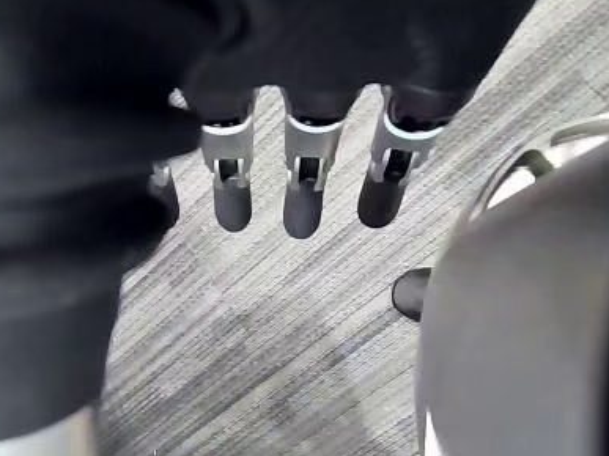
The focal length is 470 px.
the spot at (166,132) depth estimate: 5.6 cm.
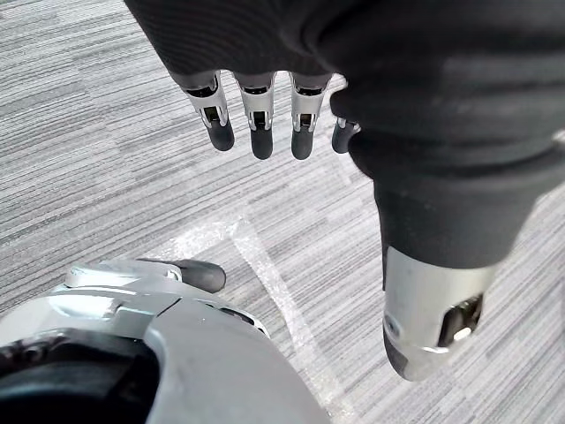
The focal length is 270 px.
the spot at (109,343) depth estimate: 13.6 cm.
